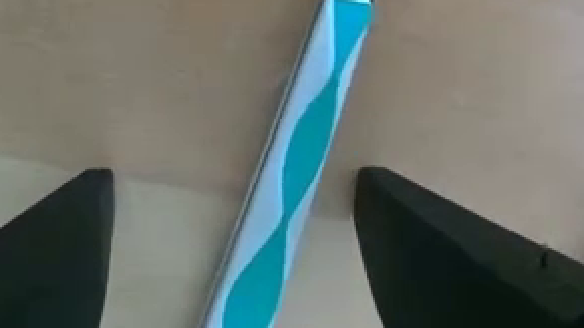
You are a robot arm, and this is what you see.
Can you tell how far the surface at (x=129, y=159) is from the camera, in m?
Roughly 0.099 meters.
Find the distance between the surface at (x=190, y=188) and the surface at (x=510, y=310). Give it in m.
Roughly 0.050 meters.
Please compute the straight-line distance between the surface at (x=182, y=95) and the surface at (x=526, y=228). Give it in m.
Roughly 0.062 meters.
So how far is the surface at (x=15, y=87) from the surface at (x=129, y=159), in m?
Roughly 0.021 meters.
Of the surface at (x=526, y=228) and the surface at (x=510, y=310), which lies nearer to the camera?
The surface at (x=510, y=310).
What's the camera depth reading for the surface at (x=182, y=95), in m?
Roughly 0.096 meters.
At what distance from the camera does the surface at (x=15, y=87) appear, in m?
Roughly 0.091 meters.
